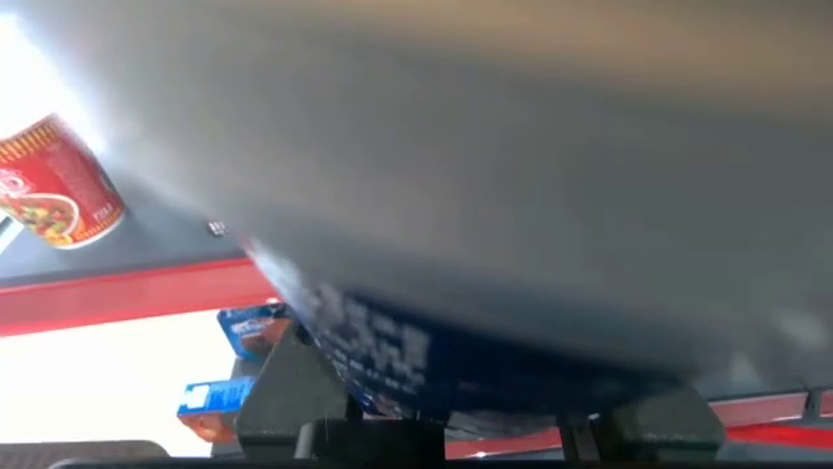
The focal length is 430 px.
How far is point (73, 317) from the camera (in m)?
0.333
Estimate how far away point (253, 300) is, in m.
0.336
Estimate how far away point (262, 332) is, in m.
0.613
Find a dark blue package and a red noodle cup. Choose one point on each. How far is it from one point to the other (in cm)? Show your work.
Dark blue package: pixel (253, 325), depth ~ 60.4 cm
Red noodle cup: pixel (59, 196), depth ~ 30.8 cm
Offset in the image plane ~ 15.3 cm
Depth offset = 60.4 - 30.8 = 29.6 cm
Straight-line distance = sqrt(offset in the image plane**2 + depth offset**2) = sqrt(15.3**2 + 29.6**2) = 33.3 cm
